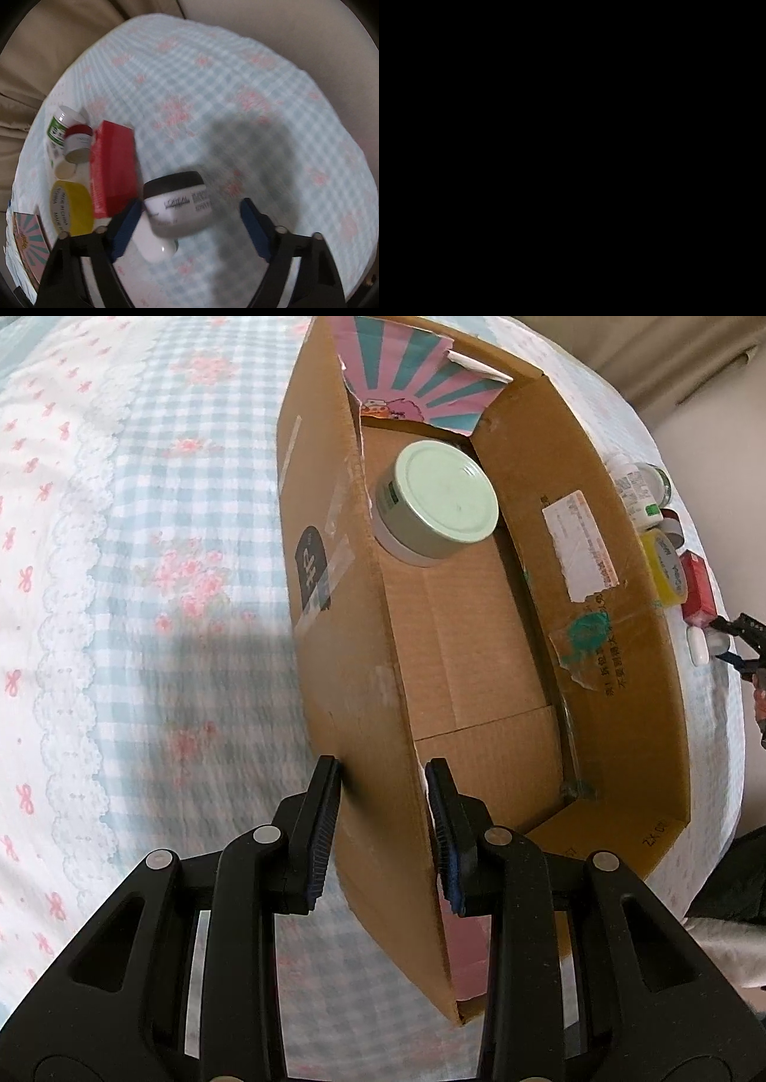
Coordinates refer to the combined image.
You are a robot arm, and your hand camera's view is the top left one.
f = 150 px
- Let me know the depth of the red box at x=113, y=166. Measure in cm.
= 13.4
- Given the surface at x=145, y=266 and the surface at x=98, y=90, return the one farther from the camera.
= surface at x=98, y=90
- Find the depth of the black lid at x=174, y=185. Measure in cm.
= 10.8
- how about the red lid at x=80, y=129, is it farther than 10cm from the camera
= yep
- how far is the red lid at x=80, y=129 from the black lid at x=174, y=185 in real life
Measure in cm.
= 16.8
